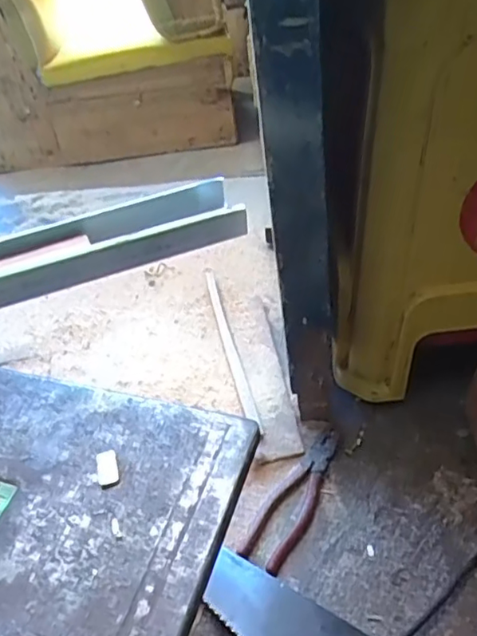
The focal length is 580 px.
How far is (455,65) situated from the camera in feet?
1.66

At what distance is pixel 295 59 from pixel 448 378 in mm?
467

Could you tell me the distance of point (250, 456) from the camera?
429 mm

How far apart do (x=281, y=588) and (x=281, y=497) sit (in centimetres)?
10.5

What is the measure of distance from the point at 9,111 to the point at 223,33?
54.8 centimetres

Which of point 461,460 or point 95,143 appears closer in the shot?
point 461,460

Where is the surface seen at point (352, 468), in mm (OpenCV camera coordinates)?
(135, 177, 682)

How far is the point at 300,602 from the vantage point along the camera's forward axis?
0.56m

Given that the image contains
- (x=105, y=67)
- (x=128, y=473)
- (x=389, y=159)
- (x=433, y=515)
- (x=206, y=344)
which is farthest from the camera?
(x=105, y=67)

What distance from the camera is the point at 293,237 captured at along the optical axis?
21.56 inches

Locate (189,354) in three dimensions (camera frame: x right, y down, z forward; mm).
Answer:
(-68, 51, 817)

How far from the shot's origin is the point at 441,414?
73.2cm

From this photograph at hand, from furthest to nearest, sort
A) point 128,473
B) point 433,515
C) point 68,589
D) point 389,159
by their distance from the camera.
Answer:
point 433,515 → point 389,159 → point 128,473 → point 68,589

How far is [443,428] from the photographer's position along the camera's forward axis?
28.31 inches

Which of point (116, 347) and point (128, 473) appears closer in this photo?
point (128, 473)

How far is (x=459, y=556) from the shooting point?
59.3cm

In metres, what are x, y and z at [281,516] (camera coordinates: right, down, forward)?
(0.048, 0.220, 0.646)

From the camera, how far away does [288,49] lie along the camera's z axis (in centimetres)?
43.4

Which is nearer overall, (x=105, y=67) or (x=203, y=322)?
(x=203, y=322)

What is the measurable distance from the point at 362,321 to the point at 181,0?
0.93 meters

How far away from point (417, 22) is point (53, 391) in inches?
16.93

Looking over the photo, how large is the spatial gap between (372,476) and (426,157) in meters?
0.36

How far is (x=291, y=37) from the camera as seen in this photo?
1.405 feet
